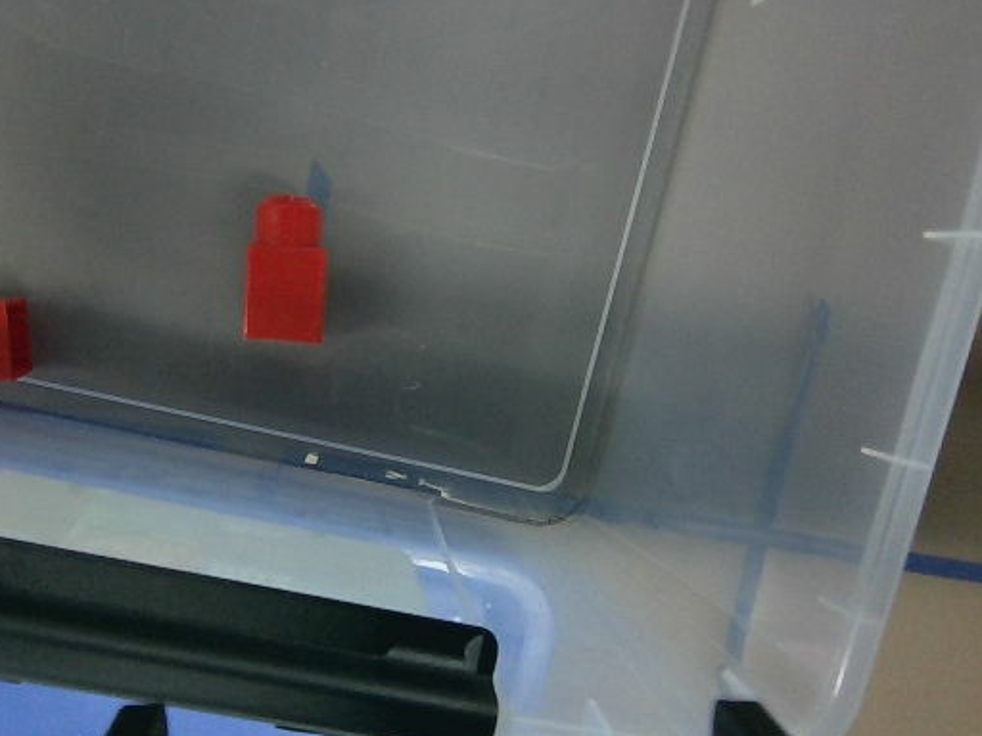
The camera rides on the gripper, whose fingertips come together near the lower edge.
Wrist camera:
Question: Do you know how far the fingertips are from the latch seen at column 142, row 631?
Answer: My estimate: 9.5 centimetres.

